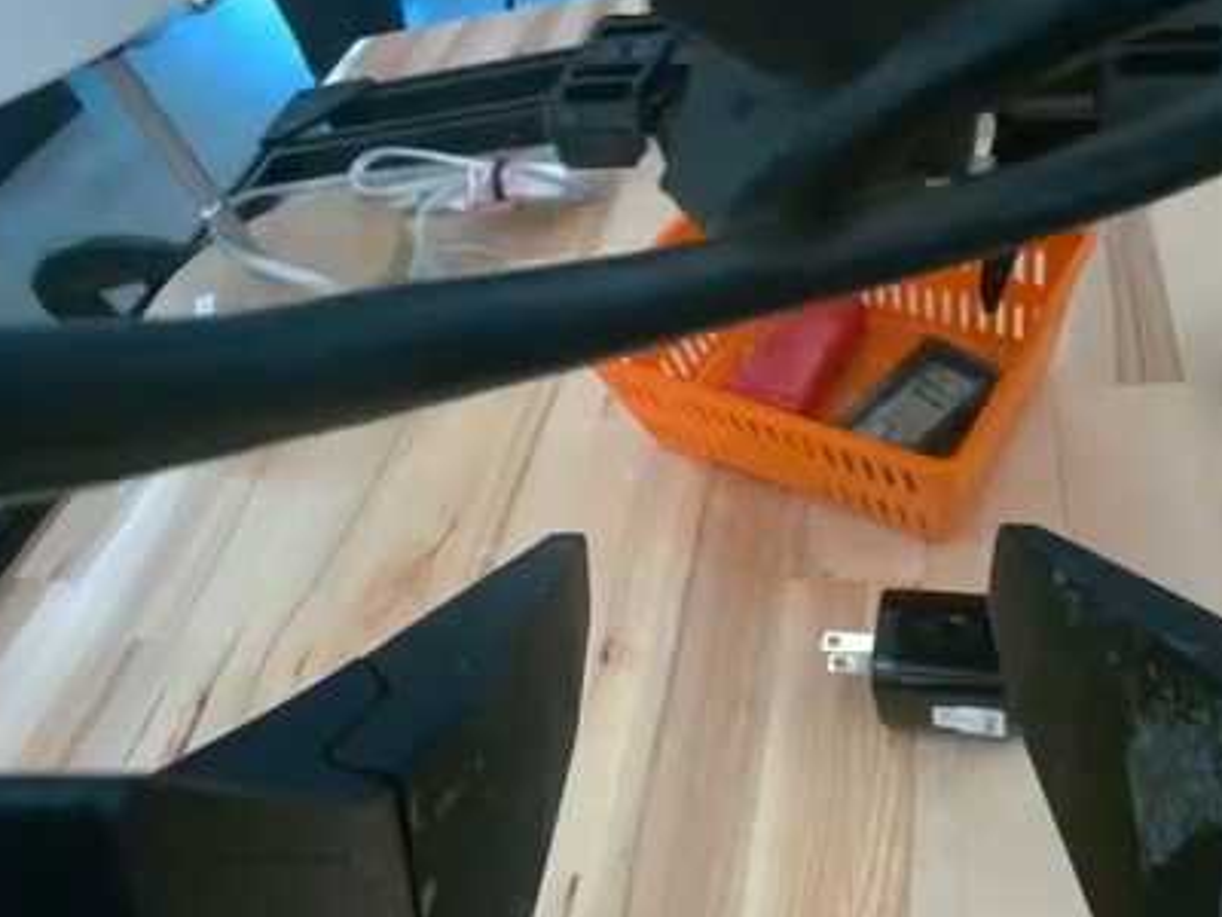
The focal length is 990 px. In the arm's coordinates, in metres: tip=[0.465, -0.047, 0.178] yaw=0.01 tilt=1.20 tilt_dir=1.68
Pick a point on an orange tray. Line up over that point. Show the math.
Orange tray: pixel (832, 441)
Going straight down, the gripper lands: below the picture
Gap right in the picture ≈ -0.006 m
Gap up in the picture ≈ 0.144 m
Picture right, in the arm's axes = (cos(yaw), sin(yaw)) = (cos(0.01), sin(0.01)) = (1.000, 0.010)
Picture up, in the arm's axes = (-sin(yaw), cos(yaw)) = (-0.010, 1.000)
Move = gap right × picture right + gap up × picture up = -0.006 × (1.000, 0.010) + 0.144 × (-0.010, 1.000) = (-0.007, 0.144) m
Goal = tip + move = (0.465, -0.047) + (-0.007, 0.144) = (0.458, 0.097) m
Length of the move = √((-0.007)² + 0.144²) = 0.144 m
Lined up before the move (within 0.02 m)? 0.144 ≥ 0.02, so no
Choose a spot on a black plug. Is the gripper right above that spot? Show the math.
Black plug: pixel (933, 667)
Going straight down, the gripper lands: below the picture
Gap right in the picture ≈ 0.011 m
Gap up in the picture ≈ 0.080 m
Picture right, in the arm's axes = (cos(yaw), sin(yaw)) = (cos(0.01), sin(0.01)) = (1.000, 0.010)
Picture up, in the arm's axes = (-sin(yaw), cos(yaw)) = (-0.010, 1.000)
Move = gap right × picture right + gap up × picture up = 0.011 × (1.000, 0.010) + 0.080 × (-0.010, 1.000) = (0.010, 0.080) m
Goal = tip + move = (0.465, -0.047) + (0.010, 0.080) = (0.475, 0.033) m
Length of the move = √(0.010² + 0.080²) = 0.081 m
Lined up (within 0.02 m)? 0.081 ≥ 0.02, so no
